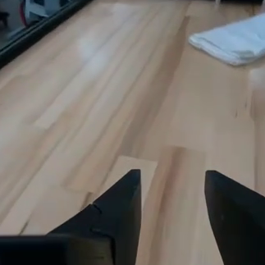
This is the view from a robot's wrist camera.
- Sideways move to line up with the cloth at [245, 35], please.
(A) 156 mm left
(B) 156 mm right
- (B)
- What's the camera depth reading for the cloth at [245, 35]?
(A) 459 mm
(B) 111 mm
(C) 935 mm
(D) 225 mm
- (A)
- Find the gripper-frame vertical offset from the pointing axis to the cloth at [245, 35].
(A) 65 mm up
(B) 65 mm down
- (A)
